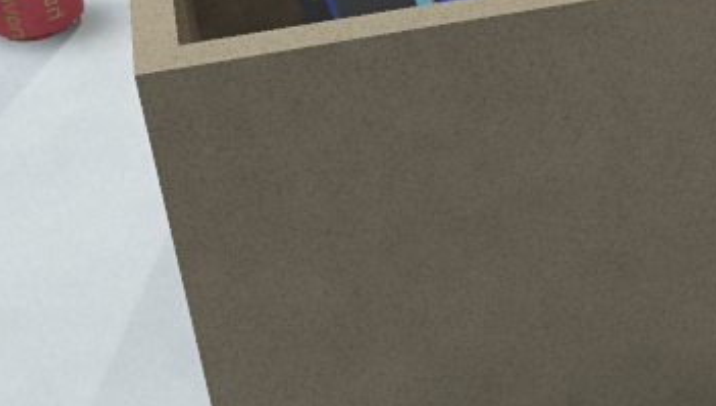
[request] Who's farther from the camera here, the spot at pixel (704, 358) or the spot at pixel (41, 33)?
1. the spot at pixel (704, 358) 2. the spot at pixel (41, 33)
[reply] 2
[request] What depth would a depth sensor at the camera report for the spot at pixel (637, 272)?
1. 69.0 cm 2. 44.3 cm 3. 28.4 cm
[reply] 2
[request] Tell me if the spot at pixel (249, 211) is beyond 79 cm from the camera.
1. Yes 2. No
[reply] 2
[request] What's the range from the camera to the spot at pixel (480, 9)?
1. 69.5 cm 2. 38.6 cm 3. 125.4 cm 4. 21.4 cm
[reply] 2
